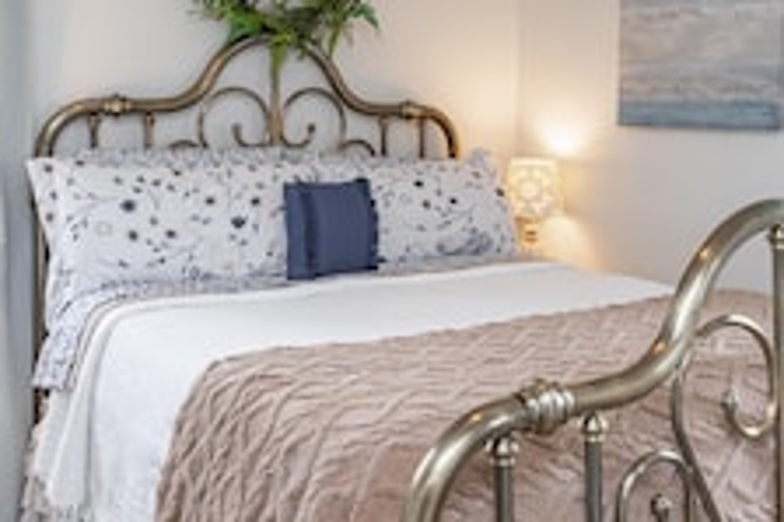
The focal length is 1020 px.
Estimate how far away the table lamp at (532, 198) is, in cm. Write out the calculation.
Endpoints: (531, 156), (531, 252)
Physical size: about 38.8 cm
Size in pixels = 252 - 156 = 96 px
Distance from the camera = focal length * physical size / size in pixels = 1020 * 38.8 / 96 = 412.2 cm
